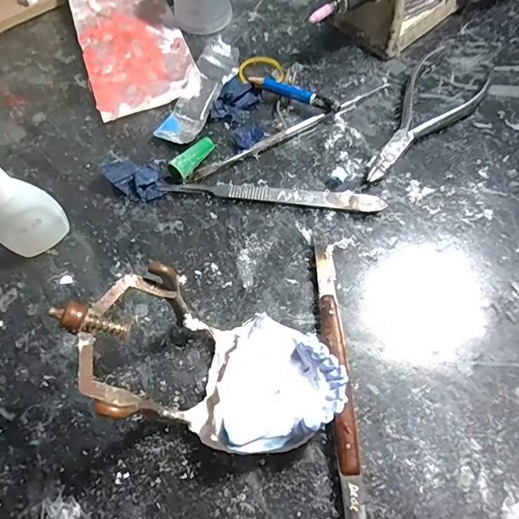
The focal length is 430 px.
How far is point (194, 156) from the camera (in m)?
0.266
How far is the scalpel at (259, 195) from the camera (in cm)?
26.4
